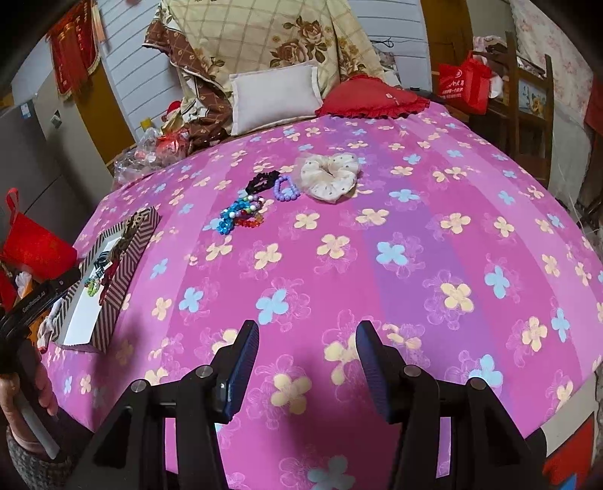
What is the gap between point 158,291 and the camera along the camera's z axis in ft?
0.97

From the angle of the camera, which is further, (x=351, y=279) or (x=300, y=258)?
(x=300, y=258)

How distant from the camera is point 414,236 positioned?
0.26 meters

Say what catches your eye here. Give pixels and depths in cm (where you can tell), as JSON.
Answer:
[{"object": "purple bead bracelet", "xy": [286, 190]}, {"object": "black scrunchie", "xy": [262, 181], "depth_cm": 42.1}, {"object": "cream scrunchie", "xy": [330, 177], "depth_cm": 34.1}]

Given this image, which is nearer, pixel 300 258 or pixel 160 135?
pixel 300 258

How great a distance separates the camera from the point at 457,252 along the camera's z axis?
0.758ft

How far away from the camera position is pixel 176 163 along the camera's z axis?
0.73 meters

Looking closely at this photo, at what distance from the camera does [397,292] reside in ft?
0.72

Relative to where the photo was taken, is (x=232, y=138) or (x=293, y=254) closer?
(x=293, y=254)

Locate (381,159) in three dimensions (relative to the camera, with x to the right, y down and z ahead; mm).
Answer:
(154, -213, 403)

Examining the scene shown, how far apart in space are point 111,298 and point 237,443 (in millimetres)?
297

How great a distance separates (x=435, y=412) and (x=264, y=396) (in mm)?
165

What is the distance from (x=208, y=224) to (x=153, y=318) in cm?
18.6

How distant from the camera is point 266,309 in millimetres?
241

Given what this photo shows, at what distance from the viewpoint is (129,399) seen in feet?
0.17

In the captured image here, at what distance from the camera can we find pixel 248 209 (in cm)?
34.7

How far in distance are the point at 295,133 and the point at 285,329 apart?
1.932 feet

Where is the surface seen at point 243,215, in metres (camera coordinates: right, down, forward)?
(-0.093, -0.081, 0.346)
